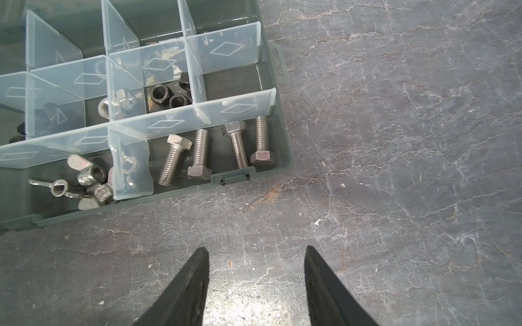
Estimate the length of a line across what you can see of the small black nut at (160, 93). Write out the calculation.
True size ≈ 2.4 cm
Edge pixels: (151, 90), (170, 98)
Apparent size = sqrt((170 - 151)^2 + (98 - 90)^2) = 21 px
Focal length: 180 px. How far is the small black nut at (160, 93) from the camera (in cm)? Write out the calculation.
Distance from the camera = focal length * true size / apparent size = 180 * 2.4 / 21 = 20.6 cm
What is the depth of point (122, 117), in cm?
17.1
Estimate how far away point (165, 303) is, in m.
0.060
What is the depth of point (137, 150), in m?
0.185
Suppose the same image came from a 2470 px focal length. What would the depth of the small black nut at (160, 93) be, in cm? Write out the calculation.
Distance from the camera = focal length * true size / apparent size = 2470 * 2.4 / 21 = 282.3 cm
